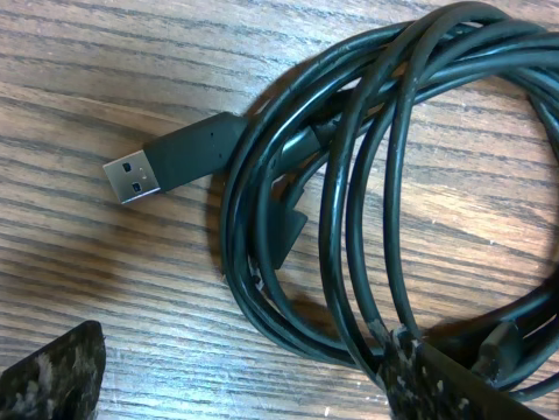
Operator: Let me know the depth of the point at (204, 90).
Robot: 10.8cm
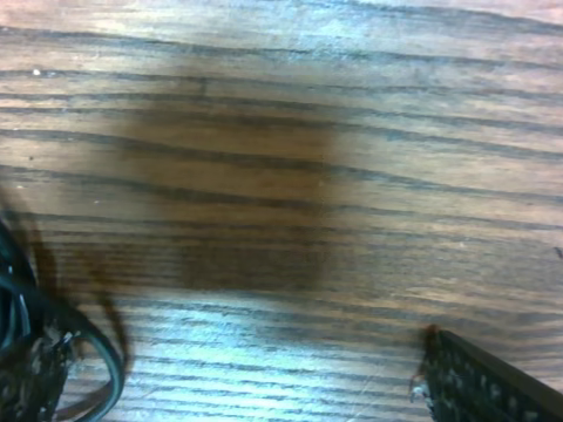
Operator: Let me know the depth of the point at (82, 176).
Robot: 8.6cm
